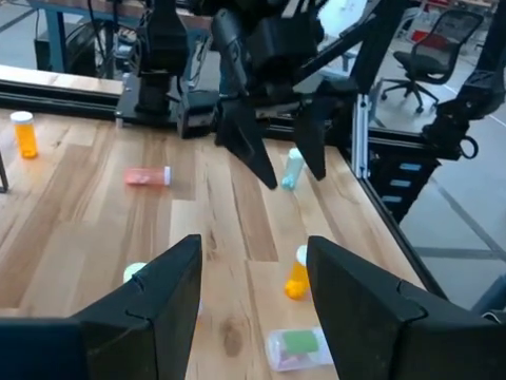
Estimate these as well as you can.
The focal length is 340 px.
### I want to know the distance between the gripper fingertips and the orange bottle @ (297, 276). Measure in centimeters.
It's 27.5cm.

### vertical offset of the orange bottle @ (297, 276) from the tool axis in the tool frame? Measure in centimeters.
Shift 15.4cm down.

